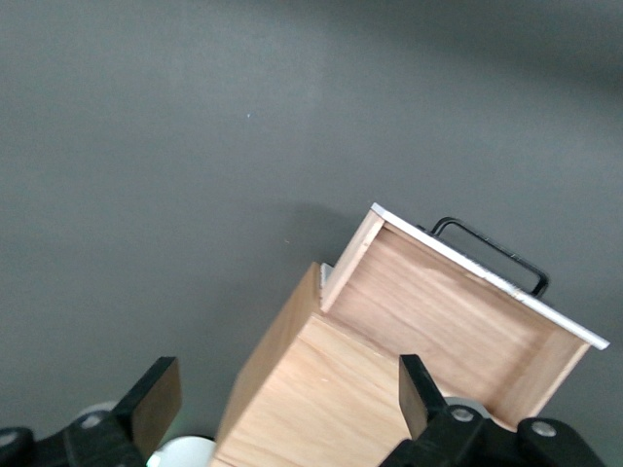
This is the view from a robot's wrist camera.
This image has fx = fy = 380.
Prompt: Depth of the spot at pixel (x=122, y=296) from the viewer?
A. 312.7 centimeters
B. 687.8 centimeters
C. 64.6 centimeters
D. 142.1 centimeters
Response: C

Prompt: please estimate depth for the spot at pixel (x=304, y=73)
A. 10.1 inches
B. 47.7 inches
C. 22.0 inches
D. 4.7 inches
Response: C

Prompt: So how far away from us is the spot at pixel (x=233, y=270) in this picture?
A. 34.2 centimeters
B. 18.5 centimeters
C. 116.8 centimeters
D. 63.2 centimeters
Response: D

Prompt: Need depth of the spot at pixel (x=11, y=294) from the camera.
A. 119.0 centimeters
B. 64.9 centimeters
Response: B

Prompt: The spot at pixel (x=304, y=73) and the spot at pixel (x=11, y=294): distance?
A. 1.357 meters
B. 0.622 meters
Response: B

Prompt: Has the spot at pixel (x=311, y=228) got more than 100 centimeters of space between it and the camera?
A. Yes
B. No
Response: B

